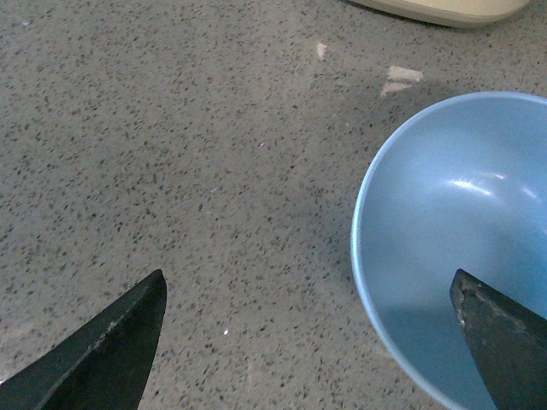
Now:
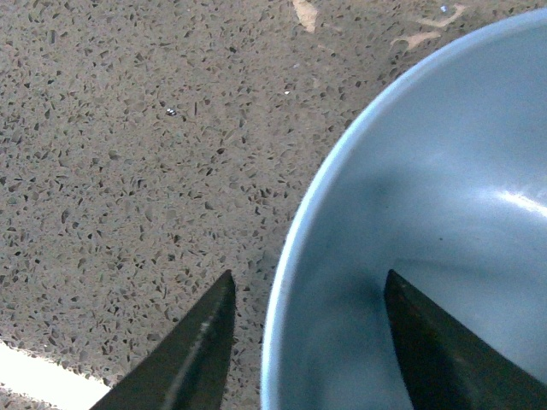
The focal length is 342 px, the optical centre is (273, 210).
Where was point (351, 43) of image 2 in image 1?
[365, 101]
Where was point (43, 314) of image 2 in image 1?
[192, 266]
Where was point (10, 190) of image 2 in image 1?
[166, 193]
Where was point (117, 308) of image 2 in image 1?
[237, 261]
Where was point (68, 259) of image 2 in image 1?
[205, 233]
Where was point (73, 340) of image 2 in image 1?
[212, 281]
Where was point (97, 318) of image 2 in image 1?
[225, 267]
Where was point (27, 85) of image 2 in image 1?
[171, 130]
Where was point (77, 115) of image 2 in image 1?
[203, 148]
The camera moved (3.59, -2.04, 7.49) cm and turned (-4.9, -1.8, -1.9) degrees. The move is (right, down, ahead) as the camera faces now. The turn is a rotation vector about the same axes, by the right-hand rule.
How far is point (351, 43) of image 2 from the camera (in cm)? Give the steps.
Same point in image 1: (365, 101)
Lens distortion: small
Without the rotation = (365, 101) rotated by (4.9, 1.8, 1.9) degrees = (384, 70)
Disparity in x = 384 - 351 = 33 px
Pixels from centre = 384 - 273 = 111 px
Depth = (focal length · move right - pixels from centre · move ahead) / disparity = (342 · 3.59 - 111 · 7.49) / 33 = (1227.78 - 831.39) / 33 = 396.39 / 33 = 12.0 cm
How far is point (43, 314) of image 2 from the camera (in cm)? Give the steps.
Same point in image 1: (192, 266)
Lens distortion: small
Without the rotation = (192, 266) rotated by (4.9, 1.8, 1.9) degrees = (203, 234)
Disparity in x = 203 - 43 = 160 px
Pixels from centre = 203 - 273 = -70 px
Depth = (focal length · move right - pixels from centre · move ahead) / disparity = (342 · 3.59 - (-70) · 7.49) / 160 = (1227.78 - (-524.3)) / 160 = 1752.08 / 160 = 11.0 cm
